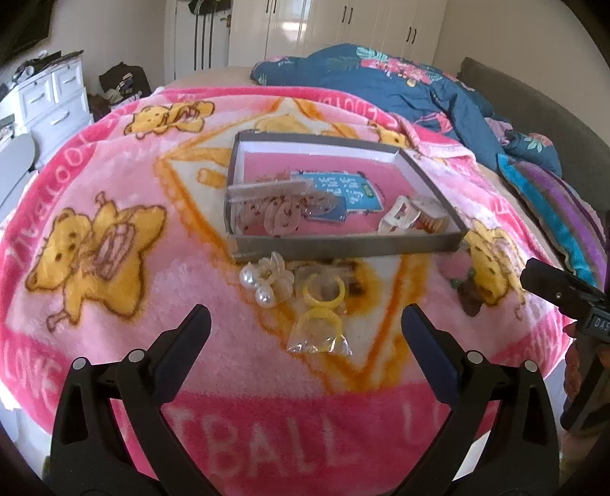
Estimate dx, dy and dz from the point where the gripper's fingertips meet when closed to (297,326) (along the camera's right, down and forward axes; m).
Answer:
(-0.005, 0.030, 0.045)

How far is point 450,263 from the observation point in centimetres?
23.9

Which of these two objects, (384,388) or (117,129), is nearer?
(384,388)

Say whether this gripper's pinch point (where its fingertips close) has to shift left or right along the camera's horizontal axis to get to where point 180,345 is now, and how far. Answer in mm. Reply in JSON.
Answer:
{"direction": "left", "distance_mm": 48}

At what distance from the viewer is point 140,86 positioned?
1273 mm

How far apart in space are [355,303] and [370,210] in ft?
0.481

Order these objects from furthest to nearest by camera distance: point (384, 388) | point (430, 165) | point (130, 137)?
point (430, 165)
point (130, 137)
point (384, 388)

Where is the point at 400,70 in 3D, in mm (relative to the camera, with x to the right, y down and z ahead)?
(279, -506, 507)

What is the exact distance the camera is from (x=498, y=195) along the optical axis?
15.84 inches

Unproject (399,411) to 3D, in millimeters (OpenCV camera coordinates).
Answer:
(77, 137, 144)

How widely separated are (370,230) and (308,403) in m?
0.208

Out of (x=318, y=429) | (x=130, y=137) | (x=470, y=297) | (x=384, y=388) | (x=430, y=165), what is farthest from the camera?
(x=430, y=165)

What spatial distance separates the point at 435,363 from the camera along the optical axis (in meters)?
0.070

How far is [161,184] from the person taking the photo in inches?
10.81

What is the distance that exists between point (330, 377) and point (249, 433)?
2.99 inches

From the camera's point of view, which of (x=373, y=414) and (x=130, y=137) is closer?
(x=373, y=414)

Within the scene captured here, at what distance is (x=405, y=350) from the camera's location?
18.1cm

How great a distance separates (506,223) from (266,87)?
27.68 inches

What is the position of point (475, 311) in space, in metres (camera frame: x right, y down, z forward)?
(0.203, 0.080, 0.216)

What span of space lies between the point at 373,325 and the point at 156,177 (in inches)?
13.13

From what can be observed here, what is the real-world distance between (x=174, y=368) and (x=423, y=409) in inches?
7.63

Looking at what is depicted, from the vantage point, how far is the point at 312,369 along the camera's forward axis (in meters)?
0.162

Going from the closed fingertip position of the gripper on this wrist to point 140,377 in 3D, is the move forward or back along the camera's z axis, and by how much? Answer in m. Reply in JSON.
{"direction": "back", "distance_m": 0.080}

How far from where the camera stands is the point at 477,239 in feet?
1.018

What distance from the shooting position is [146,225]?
0.229 metres

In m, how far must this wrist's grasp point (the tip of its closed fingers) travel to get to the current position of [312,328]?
0.053

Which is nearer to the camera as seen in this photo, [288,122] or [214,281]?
[214,281]
